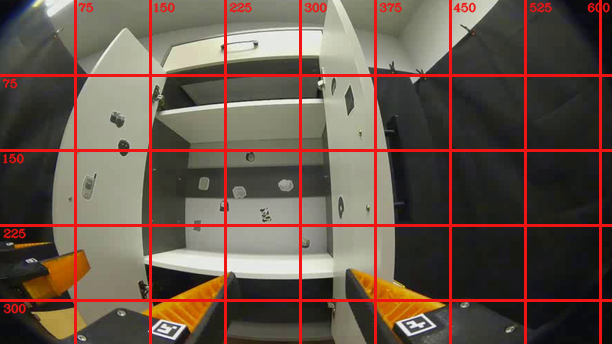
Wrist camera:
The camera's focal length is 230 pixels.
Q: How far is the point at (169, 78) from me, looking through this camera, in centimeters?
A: 54.9 centimeters
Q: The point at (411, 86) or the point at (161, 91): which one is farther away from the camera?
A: The point at (411, 86)
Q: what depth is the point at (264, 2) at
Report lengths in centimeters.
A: 139.6 centimeters
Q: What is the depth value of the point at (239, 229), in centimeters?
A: 71.7 centimeters
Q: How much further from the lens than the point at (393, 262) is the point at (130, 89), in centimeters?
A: 18.5 centimeters
